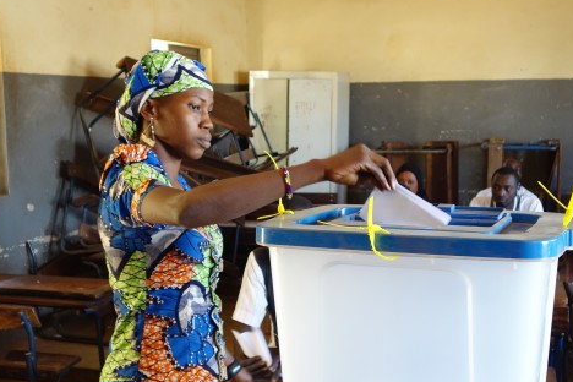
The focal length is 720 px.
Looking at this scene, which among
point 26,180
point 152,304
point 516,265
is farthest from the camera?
point 26,180

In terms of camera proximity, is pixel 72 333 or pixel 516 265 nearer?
pixel 516 265

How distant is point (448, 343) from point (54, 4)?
4.79m

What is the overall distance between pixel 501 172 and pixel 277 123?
3193 mm

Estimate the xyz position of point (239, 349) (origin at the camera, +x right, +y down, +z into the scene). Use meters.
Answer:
(-0.20, 0.67, 3.04)

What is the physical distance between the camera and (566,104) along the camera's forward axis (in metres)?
6.77

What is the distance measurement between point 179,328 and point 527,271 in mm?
812

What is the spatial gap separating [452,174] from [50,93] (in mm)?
3884

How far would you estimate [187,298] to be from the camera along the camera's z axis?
1.47 metres

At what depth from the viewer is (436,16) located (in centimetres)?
714

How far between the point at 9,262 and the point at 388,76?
13.8 ft

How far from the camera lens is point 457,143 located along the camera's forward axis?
7.15m

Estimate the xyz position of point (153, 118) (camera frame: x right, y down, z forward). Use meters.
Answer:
(-0.28, -0.15, 1.54)

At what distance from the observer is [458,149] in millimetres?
7167

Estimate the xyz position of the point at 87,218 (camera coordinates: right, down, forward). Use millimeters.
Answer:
(-1485, 207, 5508)

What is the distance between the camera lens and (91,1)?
17.9 feet

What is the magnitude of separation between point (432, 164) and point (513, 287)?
652 cm

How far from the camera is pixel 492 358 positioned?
88cm

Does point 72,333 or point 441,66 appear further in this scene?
point 441,66

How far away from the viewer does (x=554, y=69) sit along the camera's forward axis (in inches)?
268

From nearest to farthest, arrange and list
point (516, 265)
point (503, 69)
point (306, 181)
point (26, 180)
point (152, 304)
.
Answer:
point (516, 265), point (306, 181), point (152, 304), point (26, 180), point (503, 69)

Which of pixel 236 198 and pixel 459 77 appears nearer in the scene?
pixel 236 198

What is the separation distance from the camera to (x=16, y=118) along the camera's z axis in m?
4.84
